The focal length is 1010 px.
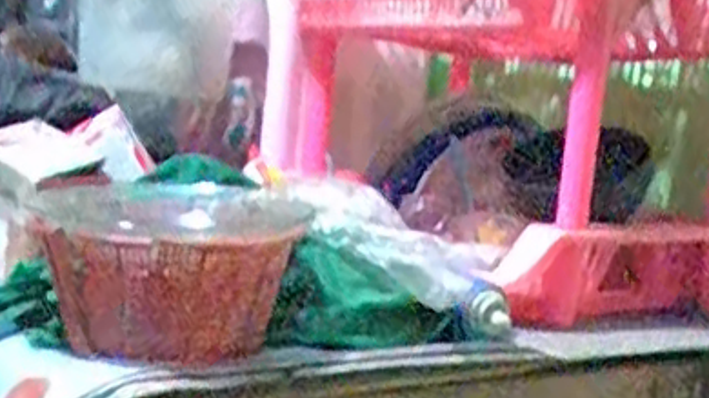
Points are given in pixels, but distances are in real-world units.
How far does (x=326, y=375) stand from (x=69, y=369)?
183 millimetres

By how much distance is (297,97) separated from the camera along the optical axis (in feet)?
3.979

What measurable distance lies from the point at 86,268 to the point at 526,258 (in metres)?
0.370

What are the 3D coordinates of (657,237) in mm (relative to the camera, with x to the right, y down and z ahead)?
(289, 37, 964)

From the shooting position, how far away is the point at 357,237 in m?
0.822

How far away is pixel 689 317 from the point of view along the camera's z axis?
1.007 metres

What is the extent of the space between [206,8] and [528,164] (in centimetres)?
41.2

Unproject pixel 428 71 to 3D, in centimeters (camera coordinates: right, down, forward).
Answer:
(9.7, -16.7, 132.9)

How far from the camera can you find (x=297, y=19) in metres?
1.156

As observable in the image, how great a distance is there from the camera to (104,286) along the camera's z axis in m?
0.737

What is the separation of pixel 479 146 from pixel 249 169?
0.993ft

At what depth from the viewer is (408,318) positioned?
31.40 inches

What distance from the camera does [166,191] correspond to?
0.848 meters

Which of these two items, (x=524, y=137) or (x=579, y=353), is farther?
(x=524, y=137)

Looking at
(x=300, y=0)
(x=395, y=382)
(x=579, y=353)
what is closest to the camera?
(x=395, y=382)

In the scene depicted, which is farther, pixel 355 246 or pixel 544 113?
pixel 544 113

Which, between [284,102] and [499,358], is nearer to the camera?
[499,358]

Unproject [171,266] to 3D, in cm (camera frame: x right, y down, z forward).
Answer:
(-12.4, 4.6, 68.6)

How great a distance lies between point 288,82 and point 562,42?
39.1 centimetres

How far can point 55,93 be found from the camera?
116.8cm

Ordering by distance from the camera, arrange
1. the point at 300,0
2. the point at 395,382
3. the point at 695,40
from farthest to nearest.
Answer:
1. the point at 300,0
2. the point at 695,40
3. the point at 395,382

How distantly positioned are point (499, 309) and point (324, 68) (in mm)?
470

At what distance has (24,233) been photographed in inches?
35.35
